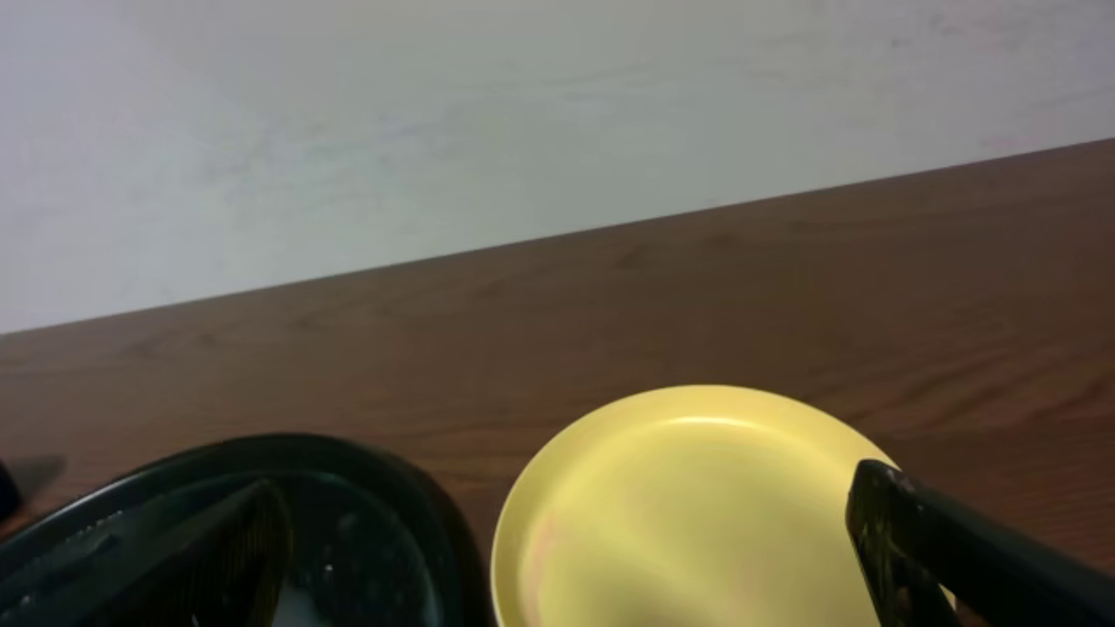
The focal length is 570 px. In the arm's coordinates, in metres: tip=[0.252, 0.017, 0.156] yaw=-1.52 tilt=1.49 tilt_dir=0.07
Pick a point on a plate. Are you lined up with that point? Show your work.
Plate: at (671, 528)
Where the gripper would land if lowered vertically: below the image
Offset right in the image: about 0.024 m
Offset up in the image: about 0.124 m
Image right, in the arm's axes = (cos(yaw), sin(yaw)) = (cos(-1.52), sin(-1.52)) = (0.051, -0.999)
Image up, in the arm's axes = (-sin(yaw), cos(yaw)) = (0.999, 0.051)
Move = offset right * image right + offset up * image up = 0.024 * (0.051, -0.999) + 0.124 * (0.999, 0.051) = (0.125, -0.018) m
Target = tip + move = (0.252, 0.017) + (0.125, -0.018) = (0.377, -0.001) m
Length of the move = sqrt(0.125^2 + (-0.018)^2) = 0.126 m
Lined up (within 0.02 m)? 0.126 >= 0.02, so no
